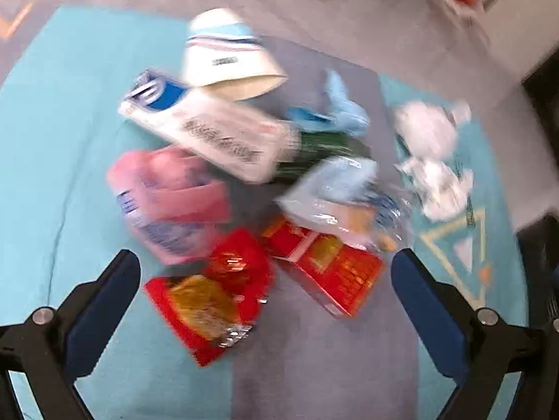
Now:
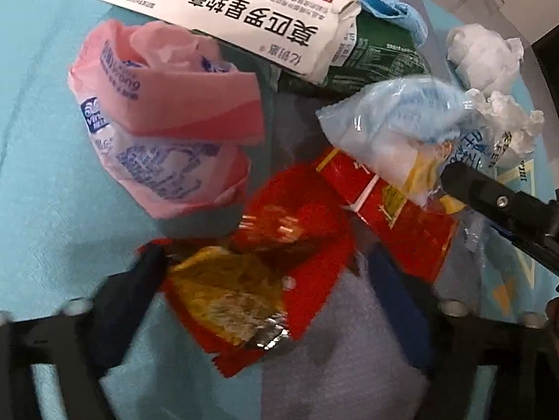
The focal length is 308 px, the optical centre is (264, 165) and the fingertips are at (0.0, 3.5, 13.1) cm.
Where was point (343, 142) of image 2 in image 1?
[288, 214]
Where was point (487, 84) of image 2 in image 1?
[426, 152]
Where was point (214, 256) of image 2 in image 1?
[194, 283]
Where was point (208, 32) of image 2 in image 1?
[194, 151]
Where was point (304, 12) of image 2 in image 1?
[255, 140]
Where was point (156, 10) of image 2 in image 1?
[161, 130]
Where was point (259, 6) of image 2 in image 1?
[227, 135]
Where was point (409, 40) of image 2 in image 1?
[340, 139]
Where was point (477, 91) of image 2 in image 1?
[417, 161]
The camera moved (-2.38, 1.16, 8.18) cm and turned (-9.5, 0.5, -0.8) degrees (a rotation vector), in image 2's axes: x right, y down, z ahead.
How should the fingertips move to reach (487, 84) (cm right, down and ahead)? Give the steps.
Match in image 1: (426, 152)
Lens distortion: too large to triangulate
Depth by eye: about 21.0 cm
Right of the camera: about 19.6 cm
Down from the camera: about -7.1 cm
Offset = (right, down, depth) - fingertips = (19.6, -7.1, 21.0) - (0.0, 3.5, 13.1) = (19.6, -10.6, 7.9) cm
Would closing now pinch that exact spot? no
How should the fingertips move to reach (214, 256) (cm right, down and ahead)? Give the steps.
Match in image 1: (194, 283)
Lens distortion: too large to triangulate
Depth by eye: about 11.3 cm
Right of the camera: about -1.9 cm
Down from the camera: about 3.5 cm
Offset = (right, down, depth) - fingertips = (-1.9, 3.5, 11.3) - (0.0, 3.5, 13.1) = (-1.9, 0.0, -1.8) cm
Would closing now pinch that exact spot? yes
